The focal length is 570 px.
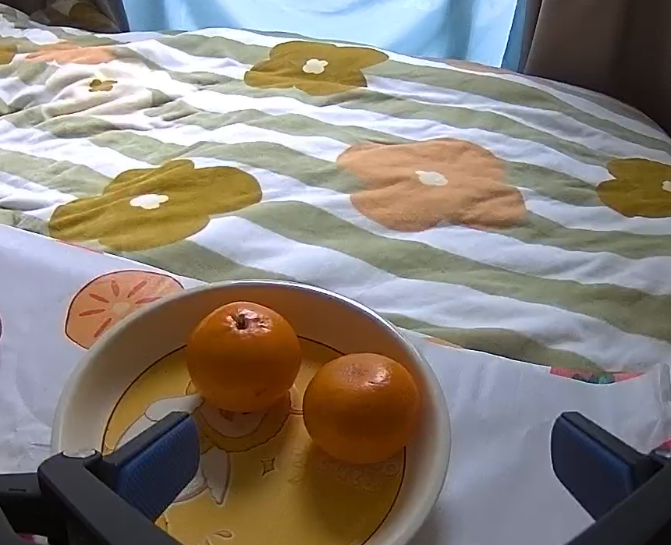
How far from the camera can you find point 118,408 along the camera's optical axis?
30.4 centimetres

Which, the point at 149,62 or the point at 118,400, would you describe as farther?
the point at 149,62

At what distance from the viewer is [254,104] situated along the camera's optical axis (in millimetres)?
1046

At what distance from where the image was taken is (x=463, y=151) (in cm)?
92.5

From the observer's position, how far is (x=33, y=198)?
2.682 ft

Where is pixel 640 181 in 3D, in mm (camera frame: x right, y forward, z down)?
(513, 878, -157)

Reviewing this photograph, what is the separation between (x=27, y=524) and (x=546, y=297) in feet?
2.17

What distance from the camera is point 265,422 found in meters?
0.31

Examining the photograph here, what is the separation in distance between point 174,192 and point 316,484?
612mm

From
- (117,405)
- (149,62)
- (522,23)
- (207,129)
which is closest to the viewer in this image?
(117,405)

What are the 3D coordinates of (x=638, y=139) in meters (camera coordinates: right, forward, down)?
(0.604, 1.033, -0.271)

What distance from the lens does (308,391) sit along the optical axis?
0.935ft

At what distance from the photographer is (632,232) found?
0.76 meters

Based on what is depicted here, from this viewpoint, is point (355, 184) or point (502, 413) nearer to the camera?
point (502, 413)

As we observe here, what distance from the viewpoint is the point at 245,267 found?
2.226ft

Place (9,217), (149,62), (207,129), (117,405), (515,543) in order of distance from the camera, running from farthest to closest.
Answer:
(149,62) > (207,129) > (9,217) > (117,405) > (515,543)

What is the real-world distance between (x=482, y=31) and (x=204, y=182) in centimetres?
99.9

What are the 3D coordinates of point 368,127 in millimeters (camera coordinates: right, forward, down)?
(56, 980, -250)

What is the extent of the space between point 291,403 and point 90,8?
67.29 inches

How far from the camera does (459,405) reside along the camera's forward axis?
327 millimetres

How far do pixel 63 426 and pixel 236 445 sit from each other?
3.60 inches

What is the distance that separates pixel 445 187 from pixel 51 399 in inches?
25.83

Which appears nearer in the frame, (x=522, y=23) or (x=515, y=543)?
(x=515, y=543)
